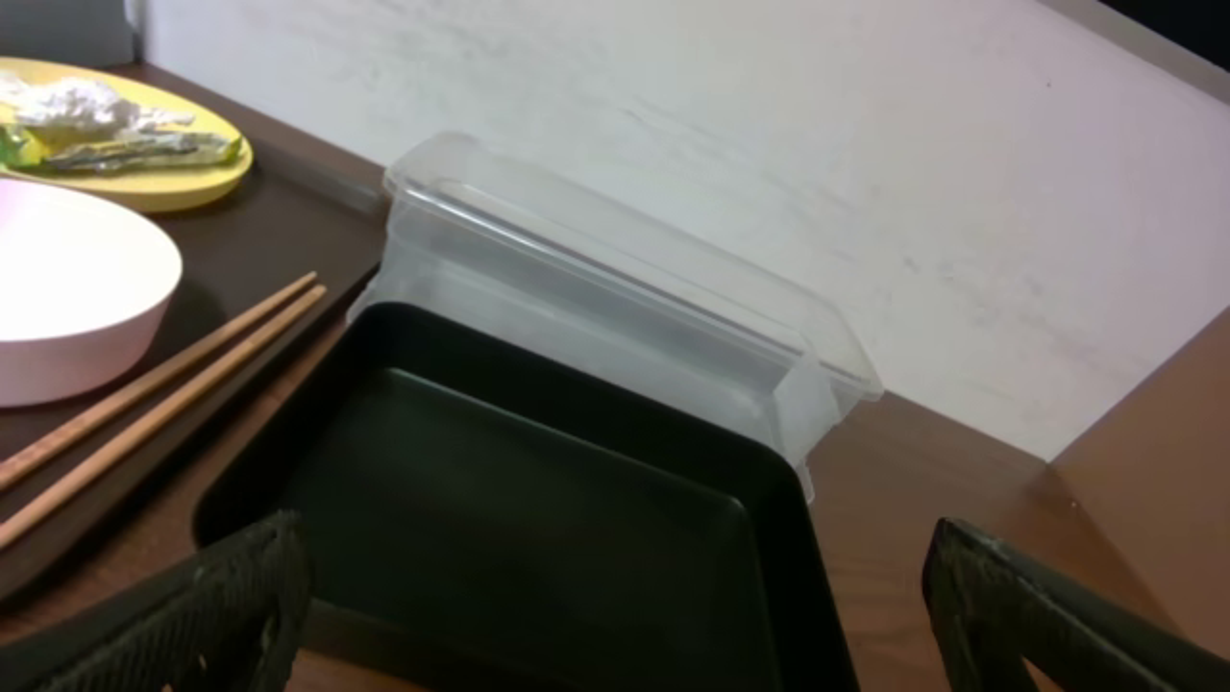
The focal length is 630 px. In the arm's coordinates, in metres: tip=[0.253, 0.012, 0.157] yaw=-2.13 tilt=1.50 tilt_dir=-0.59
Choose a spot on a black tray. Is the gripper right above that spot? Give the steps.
Black tray: pixel (562, 541)
Spot straight below the gripper: below the picture
Gap right in the picture ≈ 0.036 m
Gap up in the picture ≈ 0.159 m
Picture right, in the arm's axes = (cos(yaw), sin(yaw)) = (cos(-2.13), sin(-2.13)) = (-0.531, -0.848)
Picture up, in the arm's axes = (-sin(yaw), cos(yaw)) = (0.848, -0.531)
Move = gap right × picture right + gap up × picture up = 0.036 × (-0.531, -0.848) + 0.159 × (0.848, -0.531) = (0.116, -0.115) m
New position = tip + move = (0.253, 0.012) + (0.116, -0.115) = (0.369, -0.103) m
Distance to move = √(0.116² + (-0.115)²) = 0.163 m
Lined up (within 0.02 m)? 0.163 ≥ 0.02, so no
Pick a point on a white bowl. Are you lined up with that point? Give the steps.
White bowl: pixel (91, 266)
Spot straight below the gripper: below the picture
Gap right in the picture ≈ -0.224 m
Gap up in the picture ≈ 0.215 m
Picture right, in the arm's axes = (cos(yaw), sin(yaw)) = (cos(-2.13), sin(-2.13)) = (-0.531, -0.848)
Picture up, in the arm's axes = (-sin(yaw), cos(yaw)) = (0.848, -0.531)
Move = gap right × picture right + gap up × picture up = -0.224 × (-0.531, -0.848) + 0.215 × (0.848, -0.531) = (0.301, 0.076) m
New position = tip + move = (0.253, 0.012) + (0.301, 0.076) = (0.554, 0.088) m
Distance to move = √(0.301² + 0.076²) = 0.310 m
Lined up (within 0.02 m)? 0.310 ≥ 0.02, so no
